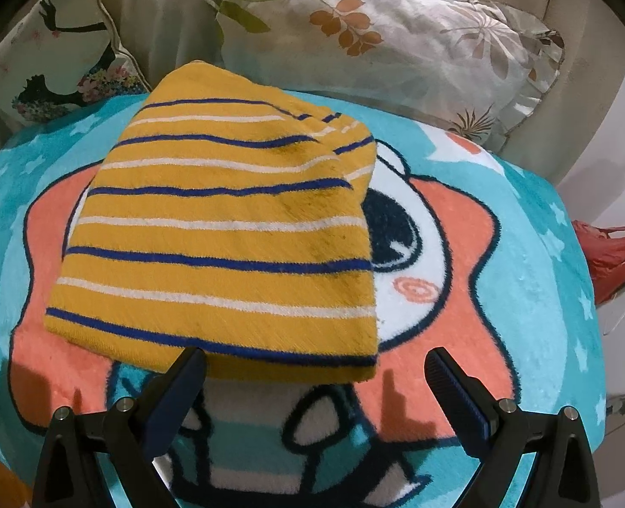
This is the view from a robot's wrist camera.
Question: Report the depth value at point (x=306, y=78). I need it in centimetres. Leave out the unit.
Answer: 28.9

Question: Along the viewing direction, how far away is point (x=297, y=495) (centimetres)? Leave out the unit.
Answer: 10.5

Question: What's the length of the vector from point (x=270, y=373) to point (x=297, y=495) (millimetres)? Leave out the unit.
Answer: 86

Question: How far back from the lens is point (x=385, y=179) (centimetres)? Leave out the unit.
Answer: 24.4

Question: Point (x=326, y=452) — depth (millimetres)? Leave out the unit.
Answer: 122

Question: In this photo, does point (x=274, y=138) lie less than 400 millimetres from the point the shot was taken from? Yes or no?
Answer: Yes.

